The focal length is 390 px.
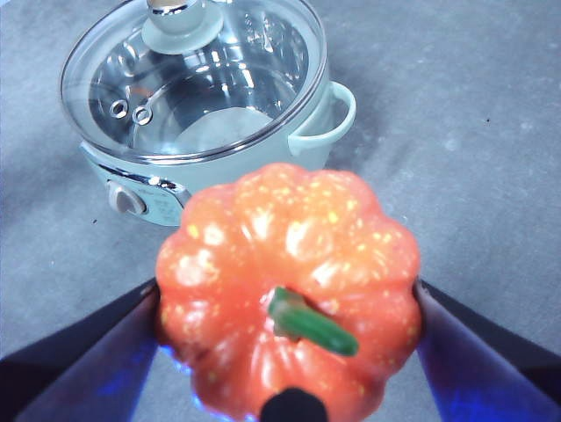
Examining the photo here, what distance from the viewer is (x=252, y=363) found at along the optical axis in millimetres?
86

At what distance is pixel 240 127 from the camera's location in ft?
1.57

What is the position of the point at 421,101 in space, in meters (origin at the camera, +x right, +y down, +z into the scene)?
(0.176, -0.136, 0.491)

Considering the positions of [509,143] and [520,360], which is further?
[509,143]

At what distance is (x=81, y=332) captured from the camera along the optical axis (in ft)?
0.26

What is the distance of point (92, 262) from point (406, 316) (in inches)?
15.67

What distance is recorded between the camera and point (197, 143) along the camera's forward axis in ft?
1.56

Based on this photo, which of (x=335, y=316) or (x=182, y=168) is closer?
(x=335, y=316)

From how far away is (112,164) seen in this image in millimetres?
321

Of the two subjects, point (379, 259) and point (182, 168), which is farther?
point (182, 168)

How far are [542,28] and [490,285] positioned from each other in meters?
0.40

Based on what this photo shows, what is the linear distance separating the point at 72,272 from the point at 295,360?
1.306ft

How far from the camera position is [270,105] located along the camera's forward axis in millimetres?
472

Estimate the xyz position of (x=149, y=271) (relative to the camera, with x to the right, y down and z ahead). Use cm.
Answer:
(-13.5, 6.2, 41.1)

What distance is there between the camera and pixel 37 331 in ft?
1.28

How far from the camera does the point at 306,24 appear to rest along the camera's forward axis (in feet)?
1.20

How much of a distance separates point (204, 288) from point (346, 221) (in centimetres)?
4.0

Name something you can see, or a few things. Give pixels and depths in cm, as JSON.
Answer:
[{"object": "pot", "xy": [219, 149], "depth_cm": 30.2}, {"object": "orange pumpkin", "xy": [289, 291], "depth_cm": 9.8}]
